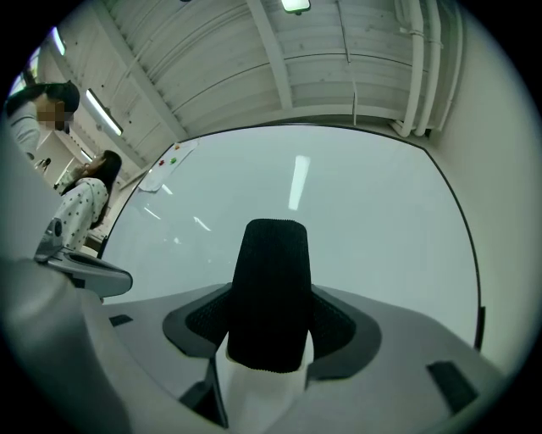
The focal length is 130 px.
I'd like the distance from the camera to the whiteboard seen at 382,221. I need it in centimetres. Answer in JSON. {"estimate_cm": 18.4}
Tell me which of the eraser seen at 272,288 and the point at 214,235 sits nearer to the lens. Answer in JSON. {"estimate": "eraser seen at 272,288"}
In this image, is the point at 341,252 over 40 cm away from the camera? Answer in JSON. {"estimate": false}
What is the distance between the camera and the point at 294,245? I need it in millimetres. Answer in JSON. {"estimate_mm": 98}
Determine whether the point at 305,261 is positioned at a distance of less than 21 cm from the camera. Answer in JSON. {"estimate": true}
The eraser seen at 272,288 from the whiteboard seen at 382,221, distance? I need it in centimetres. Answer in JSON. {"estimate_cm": 22.5}
